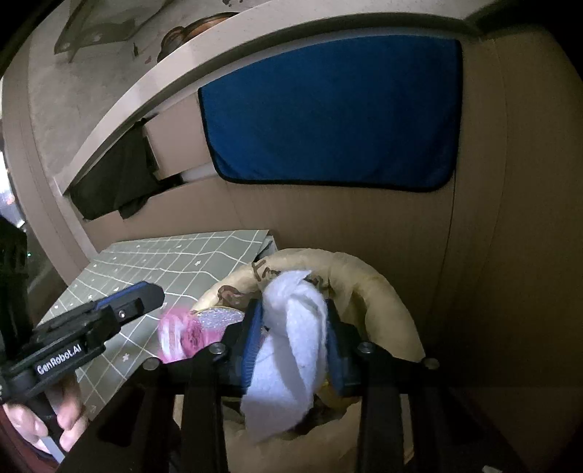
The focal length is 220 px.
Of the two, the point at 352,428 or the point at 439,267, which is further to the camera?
the point at 439,267

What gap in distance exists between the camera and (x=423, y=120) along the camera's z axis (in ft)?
0.684

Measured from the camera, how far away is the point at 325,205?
0.338m

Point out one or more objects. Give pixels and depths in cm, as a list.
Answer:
- bin (379, 287): 19.8 cm

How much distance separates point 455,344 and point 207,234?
0.579 meters

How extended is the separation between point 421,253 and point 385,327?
0.732 feet

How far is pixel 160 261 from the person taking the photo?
1.314 feet

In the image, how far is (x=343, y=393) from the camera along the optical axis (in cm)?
6.4

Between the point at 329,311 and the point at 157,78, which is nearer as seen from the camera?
the point at 329,311

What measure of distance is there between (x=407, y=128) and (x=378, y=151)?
52mm

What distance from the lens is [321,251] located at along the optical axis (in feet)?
0.835

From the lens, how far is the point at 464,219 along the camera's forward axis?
0.869ft

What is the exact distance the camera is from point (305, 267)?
254 mm

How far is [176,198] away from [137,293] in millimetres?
355

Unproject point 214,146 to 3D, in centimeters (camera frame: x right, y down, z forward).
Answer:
(-12.1, -16.0, 31.6)

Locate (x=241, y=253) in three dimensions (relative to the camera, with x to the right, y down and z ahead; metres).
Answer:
(-0.081, 0.009, 0.361)

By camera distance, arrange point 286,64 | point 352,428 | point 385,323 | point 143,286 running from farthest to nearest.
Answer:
1. point 286,64
2. point 385,323
3. point 143,286
4. point 352,428

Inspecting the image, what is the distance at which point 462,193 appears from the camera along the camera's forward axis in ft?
0.806
